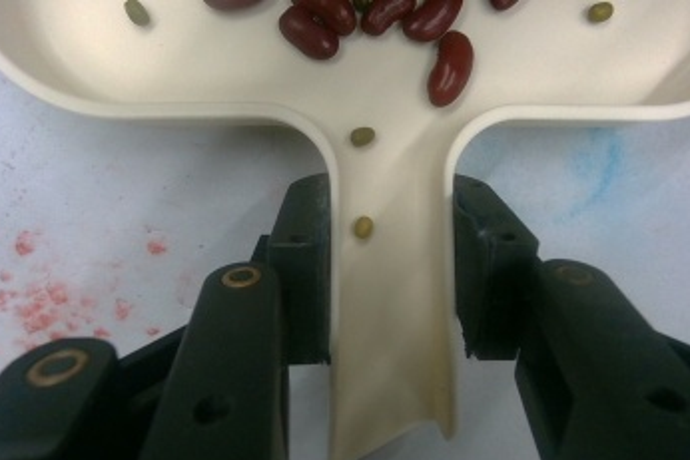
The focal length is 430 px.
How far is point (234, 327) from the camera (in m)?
0.06
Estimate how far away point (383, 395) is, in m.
0.10
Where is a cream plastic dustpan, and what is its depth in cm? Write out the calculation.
Position in the image: (655, 64)
Edges: (370, 38), (370, 449)
Apparent size = 449 - 38 = 411 px
True size: about 9.5 cm
Distance from the camera = focal length * true size / apparent size = 430 * 9.5 / 411 = 9.9 cm
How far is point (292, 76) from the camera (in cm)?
10.0
